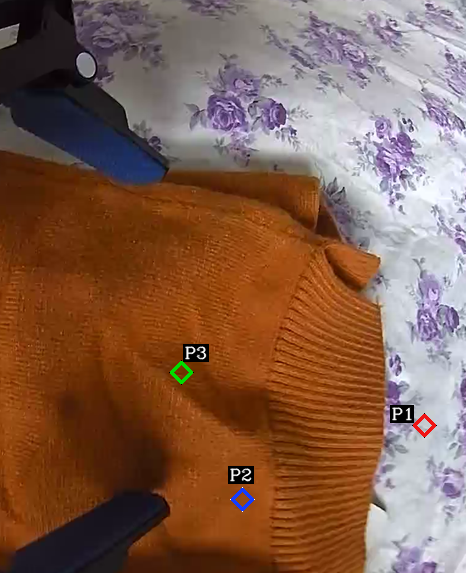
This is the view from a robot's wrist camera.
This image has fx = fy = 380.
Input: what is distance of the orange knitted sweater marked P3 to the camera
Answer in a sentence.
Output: That's 12.3 centimetres.
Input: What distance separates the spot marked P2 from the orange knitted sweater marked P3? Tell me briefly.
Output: Estimated: 5.1 centimetres.
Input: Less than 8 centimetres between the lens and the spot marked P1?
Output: No.
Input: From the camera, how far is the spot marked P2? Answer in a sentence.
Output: Its depth is about 11.8 centimetres.
